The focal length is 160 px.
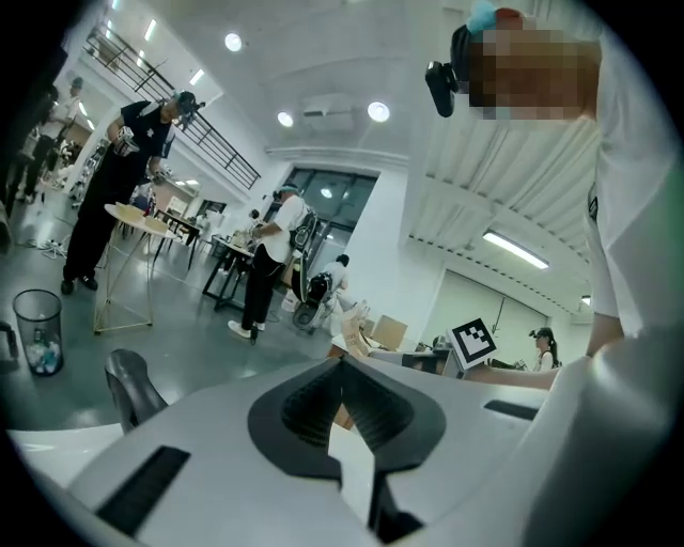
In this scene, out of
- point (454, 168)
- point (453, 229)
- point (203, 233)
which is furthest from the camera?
point (203, 233)

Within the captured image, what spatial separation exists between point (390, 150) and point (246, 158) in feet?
16.217

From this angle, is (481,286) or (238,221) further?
(238,221)

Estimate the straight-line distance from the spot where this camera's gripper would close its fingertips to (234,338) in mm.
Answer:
1640

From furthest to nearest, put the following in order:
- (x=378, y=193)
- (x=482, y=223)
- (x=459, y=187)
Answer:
(x=378, y=193), (x=482, y=223), (x=459, y=187)

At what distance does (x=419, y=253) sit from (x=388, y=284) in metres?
1.031

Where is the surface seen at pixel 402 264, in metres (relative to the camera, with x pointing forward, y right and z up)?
(3.580, 1.417, 0.203)

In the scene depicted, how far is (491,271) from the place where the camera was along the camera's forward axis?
299.1 centimetres

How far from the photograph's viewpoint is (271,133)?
4472mm

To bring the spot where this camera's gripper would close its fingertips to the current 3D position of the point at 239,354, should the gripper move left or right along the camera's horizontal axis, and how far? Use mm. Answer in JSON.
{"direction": "left", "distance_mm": 834}

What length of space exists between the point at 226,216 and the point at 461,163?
6918 millimetres

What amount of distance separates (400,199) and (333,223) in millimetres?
1943

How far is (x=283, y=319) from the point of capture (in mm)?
2494

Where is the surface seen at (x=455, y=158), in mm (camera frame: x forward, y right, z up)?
(1335, 1268, 1268)

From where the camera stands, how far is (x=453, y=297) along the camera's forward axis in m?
3.251

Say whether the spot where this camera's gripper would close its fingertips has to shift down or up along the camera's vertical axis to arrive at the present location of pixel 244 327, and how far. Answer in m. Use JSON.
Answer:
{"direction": "down", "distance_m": 0.493}

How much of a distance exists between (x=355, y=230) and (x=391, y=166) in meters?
2.302

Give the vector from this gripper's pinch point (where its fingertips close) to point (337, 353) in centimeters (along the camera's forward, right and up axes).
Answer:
(93.6, -3.3, -49.8)

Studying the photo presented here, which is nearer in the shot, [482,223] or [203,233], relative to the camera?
[482,223]

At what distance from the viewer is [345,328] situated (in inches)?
10.86

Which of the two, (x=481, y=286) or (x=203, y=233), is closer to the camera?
(x=481, y=286)

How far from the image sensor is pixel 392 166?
4061mm

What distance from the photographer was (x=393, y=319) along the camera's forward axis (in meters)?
3.306

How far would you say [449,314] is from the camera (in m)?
3.212

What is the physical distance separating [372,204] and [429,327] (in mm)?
3328

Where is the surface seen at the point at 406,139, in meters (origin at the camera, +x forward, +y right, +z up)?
(3.255, 1.679, 3.424)

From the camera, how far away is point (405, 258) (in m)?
3.585
